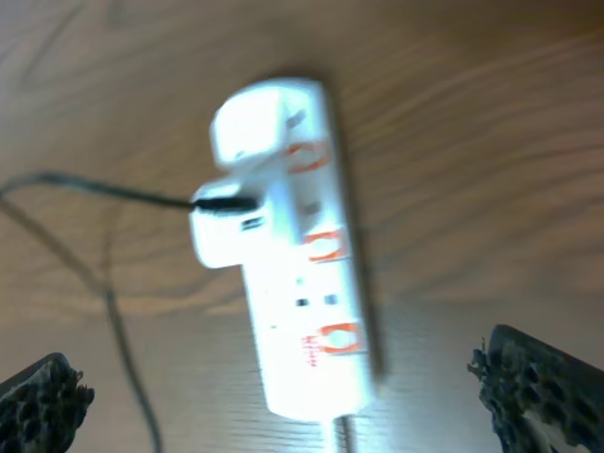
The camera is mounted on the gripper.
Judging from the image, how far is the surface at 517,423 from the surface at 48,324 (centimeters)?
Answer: 42.5
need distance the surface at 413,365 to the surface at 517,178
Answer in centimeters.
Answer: 12.0
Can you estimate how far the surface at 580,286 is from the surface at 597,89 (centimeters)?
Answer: 9.6
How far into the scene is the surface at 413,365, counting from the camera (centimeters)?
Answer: 24.8
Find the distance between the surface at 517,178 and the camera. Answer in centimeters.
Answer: 22.4
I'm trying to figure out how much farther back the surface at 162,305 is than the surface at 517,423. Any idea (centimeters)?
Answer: 23.5
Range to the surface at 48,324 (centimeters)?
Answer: 38.5
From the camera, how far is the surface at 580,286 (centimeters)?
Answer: 21.6
